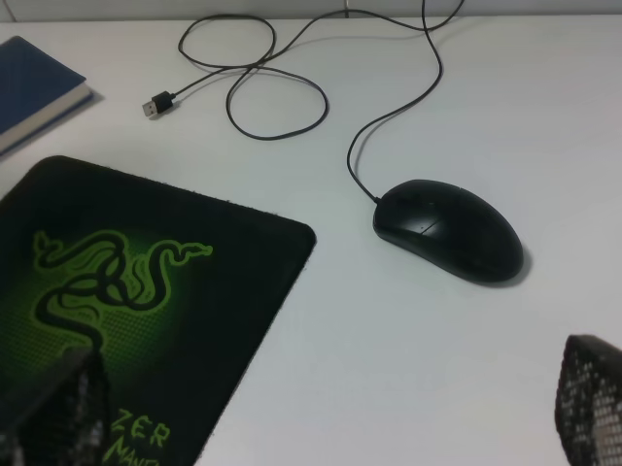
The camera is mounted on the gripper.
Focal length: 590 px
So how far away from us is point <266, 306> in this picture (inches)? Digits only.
16.7
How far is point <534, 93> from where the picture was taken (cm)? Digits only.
54.1
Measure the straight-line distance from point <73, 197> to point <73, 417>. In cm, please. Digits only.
45.5
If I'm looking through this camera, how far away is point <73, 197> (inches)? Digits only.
20.2
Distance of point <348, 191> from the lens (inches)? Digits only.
19.2
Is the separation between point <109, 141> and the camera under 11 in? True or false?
False
